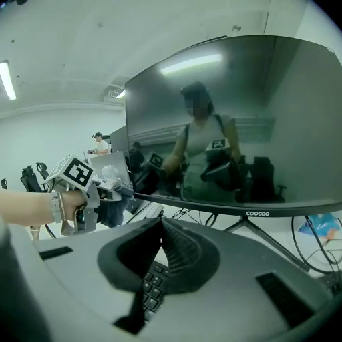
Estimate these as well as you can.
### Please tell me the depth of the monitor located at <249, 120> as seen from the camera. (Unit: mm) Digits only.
139

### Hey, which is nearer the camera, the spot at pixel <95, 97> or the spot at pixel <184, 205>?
spot at pixel <184, 205>

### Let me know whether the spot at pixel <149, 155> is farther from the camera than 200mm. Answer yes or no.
yes

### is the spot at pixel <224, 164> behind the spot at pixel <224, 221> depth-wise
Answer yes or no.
no

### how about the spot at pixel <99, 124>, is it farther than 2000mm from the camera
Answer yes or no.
yes

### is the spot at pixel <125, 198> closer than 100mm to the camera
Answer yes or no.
no

